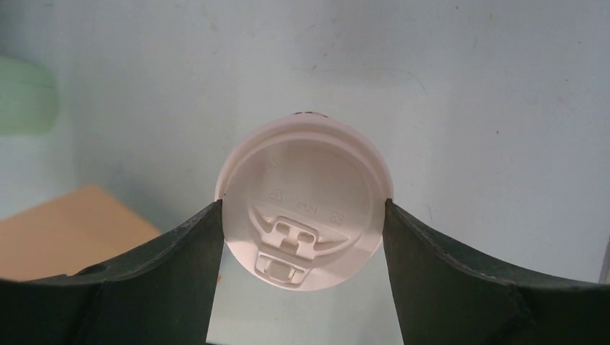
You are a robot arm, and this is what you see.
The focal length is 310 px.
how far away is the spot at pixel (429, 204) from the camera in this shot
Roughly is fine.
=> That's 0.38 meters.
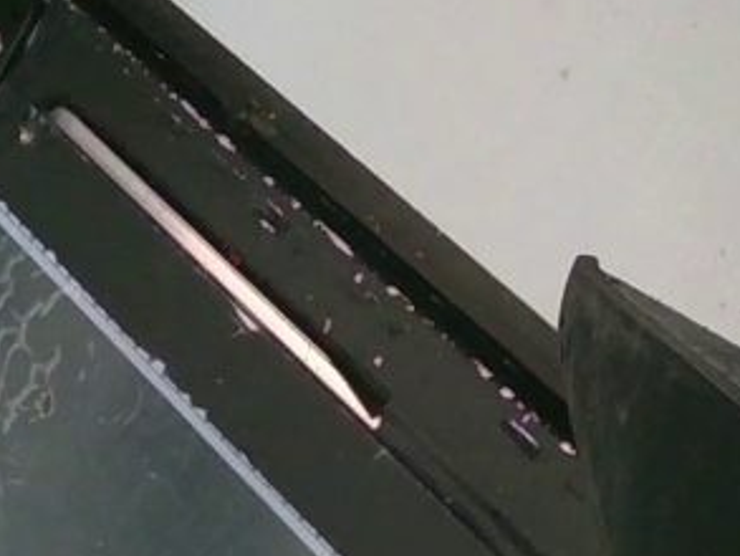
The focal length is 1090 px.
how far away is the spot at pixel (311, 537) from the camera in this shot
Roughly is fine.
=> That's 0.54 meters.
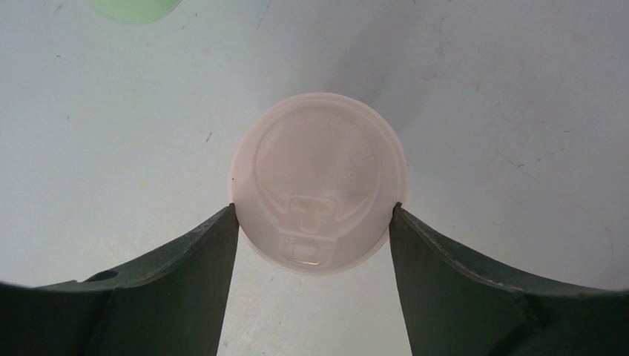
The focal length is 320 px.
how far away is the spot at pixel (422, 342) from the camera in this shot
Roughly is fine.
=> That's 0.10 meters.
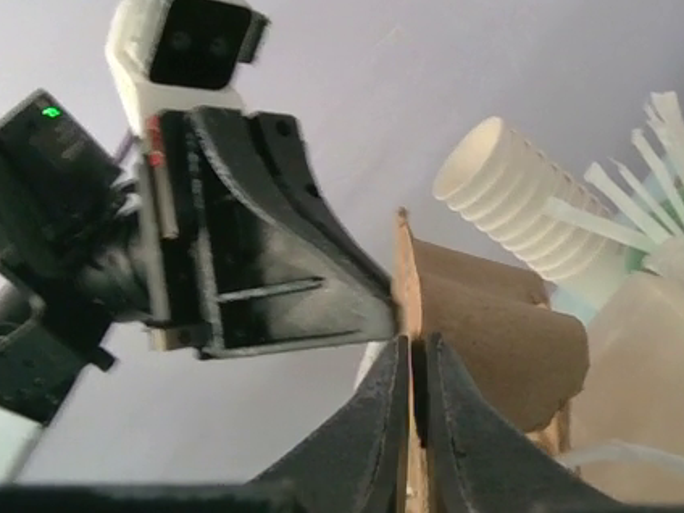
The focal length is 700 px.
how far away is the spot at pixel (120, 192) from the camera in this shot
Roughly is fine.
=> That's 0.35 meters.
